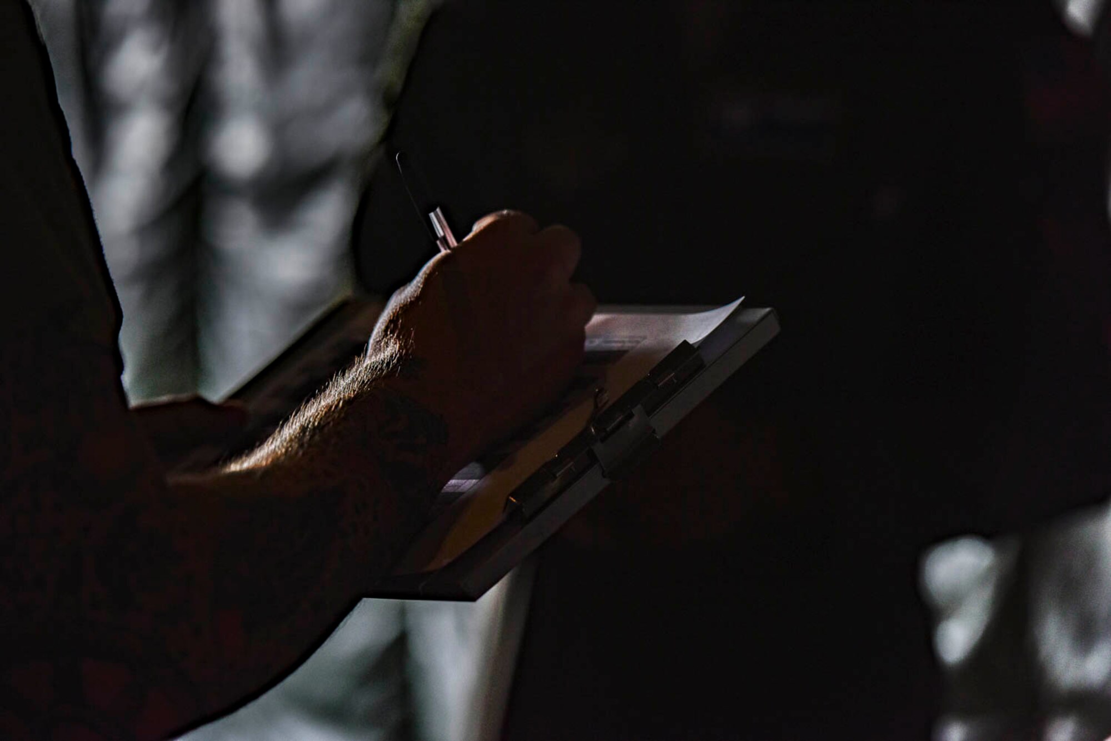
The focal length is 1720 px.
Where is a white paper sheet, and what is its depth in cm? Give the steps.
Pixel: (559, 426)
Edges: (399, 573), (739, 300)
Span in the image = √((739 - 399)² + (573 - 300)²) = 436 px
Real span ≈ 19.4 cm
Depth = focal length × real span / span in the image = 1720 × 19.4 / 436 = 76.5 cm
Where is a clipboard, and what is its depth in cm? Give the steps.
Pixel: (543, 480)
Edges: (179, 467), (774, 334)
Span in the image = √((774 - 179)² + (467 - 334)²) = 610 px
Real span ≈ 26.5 cm
Depth = focal length × real span / span in the image = 1720 × 26.5 / 610 = 74.7 cm
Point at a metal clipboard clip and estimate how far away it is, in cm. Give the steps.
Pixel: (611, 433)
Edges: (518, 513), (700, 355)
Span in the image = √((700 - 518)² + (513 - 355)²) = 241 px
Real span ≈ 10.3 cm
Depth = focal length × real span / span in the image = 1720 × 10.3 / 241 = 73.5 cm
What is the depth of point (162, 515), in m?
0.651
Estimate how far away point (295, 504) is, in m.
0.696
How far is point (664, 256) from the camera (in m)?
0.979
